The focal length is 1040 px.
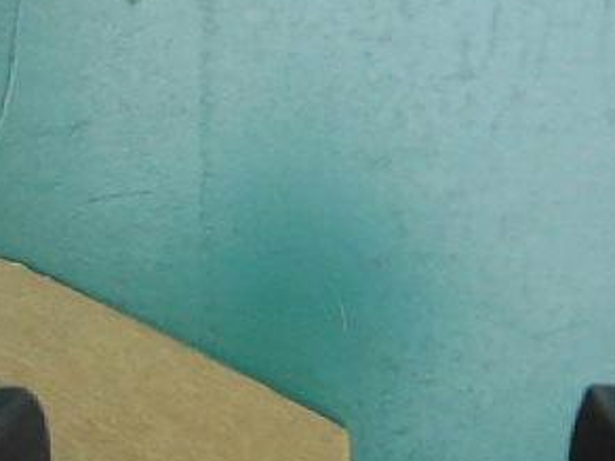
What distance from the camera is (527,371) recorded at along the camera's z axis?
28.9 centimetres

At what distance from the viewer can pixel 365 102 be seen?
0.285 m

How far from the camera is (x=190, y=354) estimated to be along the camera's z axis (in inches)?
11.15

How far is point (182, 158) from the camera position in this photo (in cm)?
28.4

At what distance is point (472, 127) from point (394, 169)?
0.080 ft

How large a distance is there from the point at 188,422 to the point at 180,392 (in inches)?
0.63

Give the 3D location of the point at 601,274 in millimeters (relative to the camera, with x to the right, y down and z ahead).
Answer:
(81, 12, 288)

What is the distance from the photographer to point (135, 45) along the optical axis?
0.282 m

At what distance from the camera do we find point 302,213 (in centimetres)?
28.6

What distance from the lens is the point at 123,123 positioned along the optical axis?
0.283m

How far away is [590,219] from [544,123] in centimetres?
2.9

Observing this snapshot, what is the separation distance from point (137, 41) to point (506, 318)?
0.127 metres

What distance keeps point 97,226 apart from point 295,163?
57 millimetres

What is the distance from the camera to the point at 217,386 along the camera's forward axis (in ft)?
0.880

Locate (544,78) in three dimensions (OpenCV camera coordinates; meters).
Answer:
(0.065, -0.042, 0.285)

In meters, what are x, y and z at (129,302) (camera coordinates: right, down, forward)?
(-0.049, 0.020, 0.285)

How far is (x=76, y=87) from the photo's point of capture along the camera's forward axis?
28.2cm
